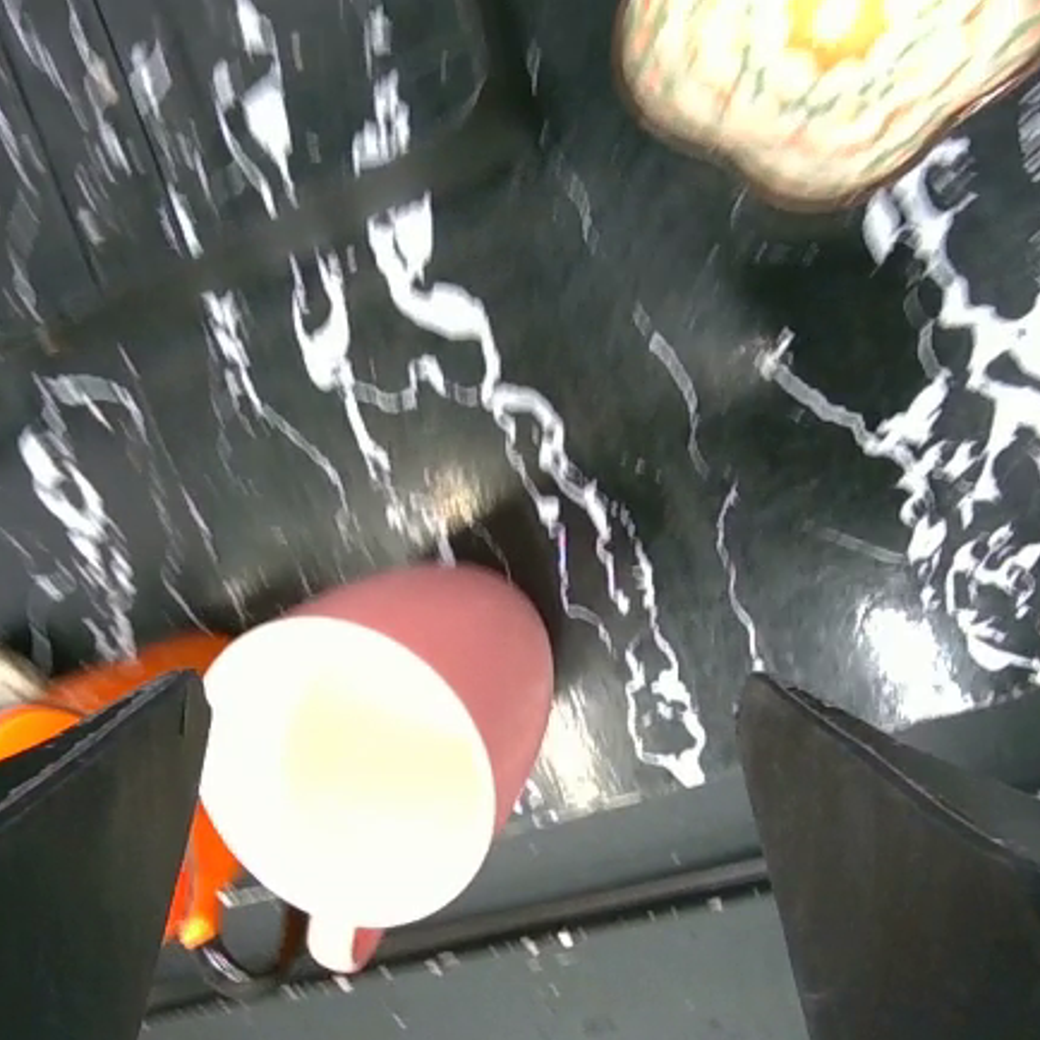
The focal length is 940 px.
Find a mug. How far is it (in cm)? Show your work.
Location: (379, 715)
Opposite edges: (294, 611), (480, 861)
Span in pixels = sqrt((480 - 294)^2 + (861 - 611)^2) = 312 px
Actual span ≈ 7.4 cm
Depth = focal length * actual span / span in pixels = 940 * 7.4 / 312 = 22.3 cm
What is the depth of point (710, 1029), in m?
0.328
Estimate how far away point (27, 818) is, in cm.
9.1
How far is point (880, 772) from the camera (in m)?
0.100
